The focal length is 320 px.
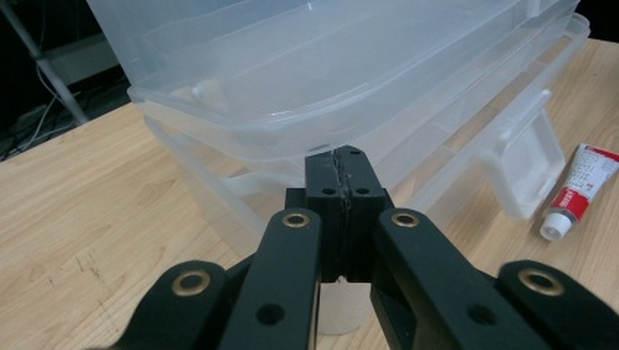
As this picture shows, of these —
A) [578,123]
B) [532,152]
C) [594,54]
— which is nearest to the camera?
[532,152]

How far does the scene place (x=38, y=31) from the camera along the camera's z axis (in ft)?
4.536

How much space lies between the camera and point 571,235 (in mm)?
235

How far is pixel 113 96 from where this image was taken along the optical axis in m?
1.761

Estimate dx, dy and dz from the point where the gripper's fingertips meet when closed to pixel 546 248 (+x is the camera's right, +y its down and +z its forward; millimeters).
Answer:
(163, 52, 117)

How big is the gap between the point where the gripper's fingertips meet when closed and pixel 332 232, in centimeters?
2.7

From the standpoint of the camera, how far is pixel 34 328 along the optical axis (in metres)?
0.213

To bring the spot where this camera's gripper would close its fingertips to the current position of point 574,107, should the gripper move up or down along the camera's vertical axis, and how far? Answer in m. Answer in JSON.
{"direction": "up", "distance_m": 0.077}

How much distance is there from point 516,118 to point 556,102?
0.227 metres

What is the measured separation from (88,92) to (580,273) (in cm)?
220.9

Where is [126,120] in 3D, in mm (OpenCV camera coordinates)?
(-226, -68, 387)

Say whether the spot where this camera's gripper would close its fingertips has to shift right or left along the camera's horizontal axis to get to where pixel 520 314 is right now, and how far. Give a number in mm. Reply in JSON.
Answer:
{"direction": "right", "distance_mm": 26}

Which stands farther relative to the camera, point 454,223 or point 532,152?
point 454,223

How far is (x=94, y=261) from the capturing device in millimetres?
248

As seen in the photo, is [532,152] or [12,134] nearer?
[532,152]

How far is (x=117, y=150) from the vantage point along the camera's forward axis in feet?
1.139

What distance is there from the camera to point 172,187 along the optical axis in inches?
11.87

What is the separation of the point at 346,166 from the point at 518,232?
20.7cm

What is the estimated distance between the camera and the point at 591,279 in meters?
0.211

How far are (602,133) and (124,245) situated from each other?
0.456 m

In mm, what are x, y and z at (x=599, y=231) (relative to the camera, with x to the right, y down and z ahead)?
(217, 42, 236)

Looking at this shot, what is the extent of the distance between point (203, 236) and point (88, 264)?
0.090m

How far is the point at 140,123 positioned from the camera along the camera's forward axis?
381 millimetres

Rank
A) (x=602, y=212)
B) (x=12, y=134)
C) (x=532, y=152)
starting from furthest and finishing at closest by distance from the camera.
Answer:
(x=12, y=134) → (x=602, y=212) → (x=532, y=152)

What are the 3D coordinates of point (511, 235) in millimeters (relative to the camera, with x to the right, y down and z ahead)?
(153, 46, 238)

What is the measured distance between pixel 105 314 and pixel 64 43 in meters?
1.766

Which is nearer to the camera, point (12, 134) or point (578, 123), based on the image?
point (578, 123)
